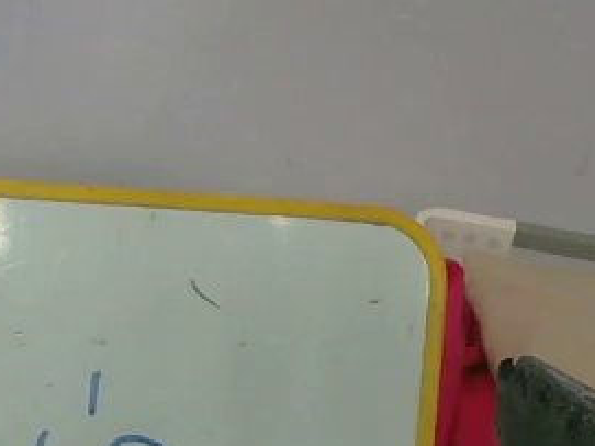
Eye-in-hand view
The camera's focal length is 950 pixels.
What's the camera's distance to pixel column 539, row 238? A rough figure will do. ~24 inches.
what is distance of pixel column 374, row 223 to the camera
A rough figure will do. ~12 inches.
Let me know whether pixel column 347, row 291 is farther from the camera than 30 inches. No.
Estimate, in the real 3D scene, the distance from pixel column 363, row 93 to pixel column 367, row 420. A rough figure will do. ~15 inches.
